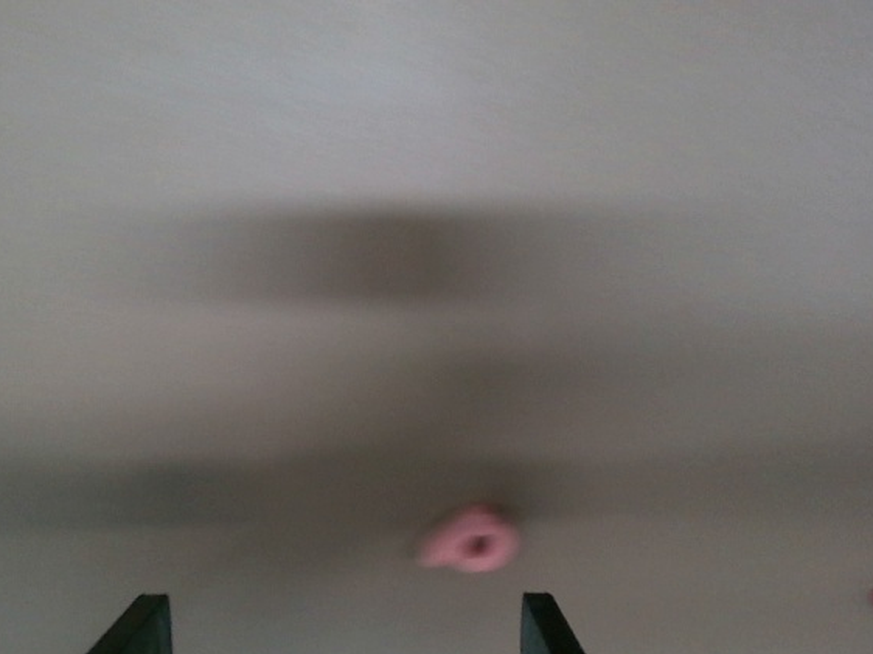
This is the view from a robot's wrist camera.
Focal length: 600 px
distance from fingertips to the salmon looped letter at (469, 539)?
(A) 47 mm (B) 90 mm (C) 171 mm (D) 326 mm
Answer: B
